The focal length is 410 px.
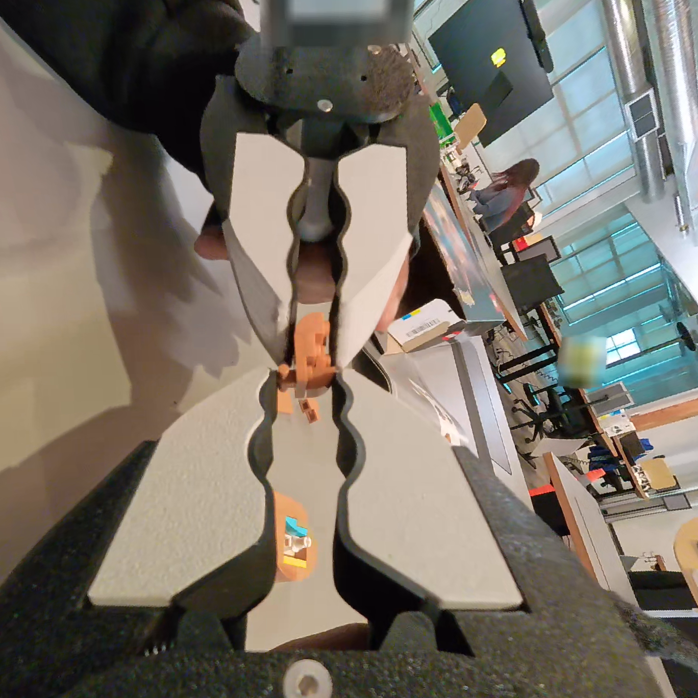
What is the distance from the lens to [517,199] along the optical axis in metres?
3.484

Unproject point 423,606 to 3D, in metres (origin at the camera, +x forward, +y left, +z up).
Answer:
(0.060, -0.011, -0.040)

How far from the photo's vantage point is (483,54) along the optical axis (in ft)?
16.486

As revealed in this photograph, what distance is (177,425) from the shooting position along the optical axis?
94 mm

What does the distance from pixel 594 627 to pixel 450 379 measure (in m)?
0.532

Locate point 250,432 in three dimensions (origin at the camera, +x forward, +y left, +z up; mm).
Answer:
(94, 24, -20)

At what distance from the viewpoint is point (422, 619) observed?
57mm

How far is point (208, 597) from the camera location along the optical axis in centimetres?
5.9

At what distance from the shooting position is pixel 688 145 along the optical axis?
5441mm

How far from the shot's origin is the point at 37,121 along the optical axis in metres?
0.207

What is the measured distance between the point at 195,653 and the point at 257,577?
0.067 ft

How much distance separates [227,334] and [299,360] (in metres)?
0.133

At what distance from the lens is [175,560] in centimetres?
6.1

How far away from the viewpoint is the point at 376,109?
17.9 cm

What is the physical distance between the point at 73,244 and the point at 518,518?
0.212 m

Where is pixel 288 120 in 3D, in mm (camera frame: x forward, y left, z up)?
(175, 26, 88)
